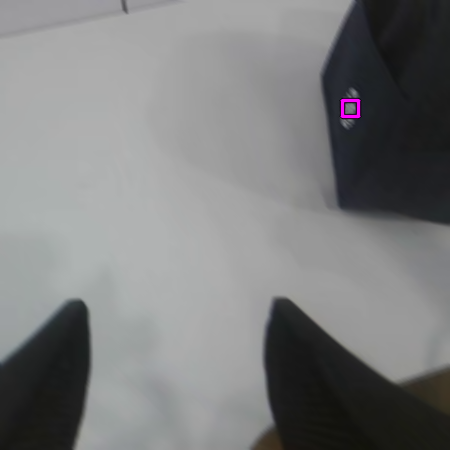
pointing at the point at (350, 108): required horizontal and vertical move 16.6 cm right / 0.6 cm up
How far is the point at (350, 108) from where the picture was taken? approx. 43.2 cm
